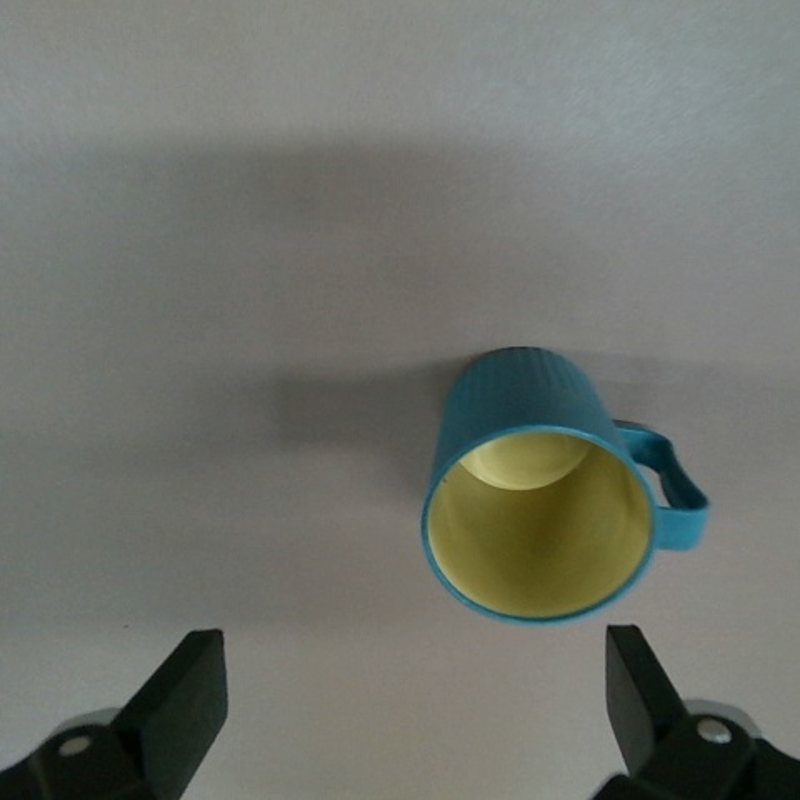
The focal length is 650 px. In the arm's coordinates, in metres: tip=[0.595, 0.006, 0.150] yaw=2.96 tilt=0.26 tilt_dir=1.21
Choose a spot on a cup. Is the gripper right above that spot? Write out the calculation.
Cup: at (545, 524)
Spot straight below the gripper: (433, 511)
Gap right in the picture ≈ 0.046 m
Gap up in the picture ≈ -0.044 m
Picture right, in the arm's axes = (cos(yaw), sin(yaw)) = (cos(2.96), sin(2.96)) = (-0.984, 0.181)
Picture up, in the arm's axes = (-sin(yaw), cos(yaw)) = (-0.181, -0.984)
Move = gap right × picture right + gap up × picture up = 0.046 × (-0.984, 0.181) + (-0.044) × (-0.181, -0.984) = (-0.037, 0.052) m
New position = tip + move = (0.595, 0.006) + (-0.037, 0.052) = (0.558, 0.058) m
Distance to move = √((-0.037)² + 0.052²) = 0.064 m
Lined up (within 0.02 m)? 0.064 ≥ 0.02, so no
